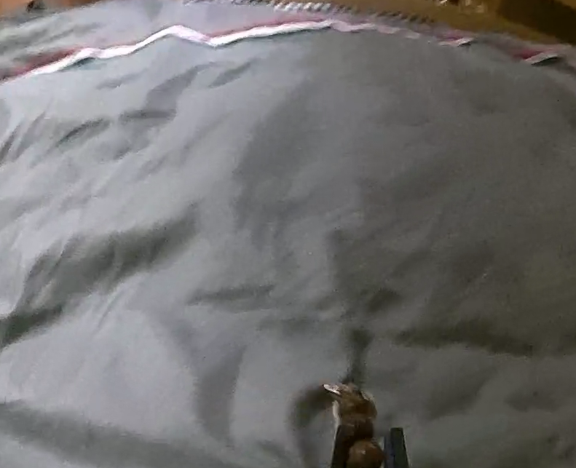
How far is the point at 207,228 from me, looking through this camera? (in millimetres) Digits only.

200

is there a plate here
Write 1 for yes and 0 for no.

0

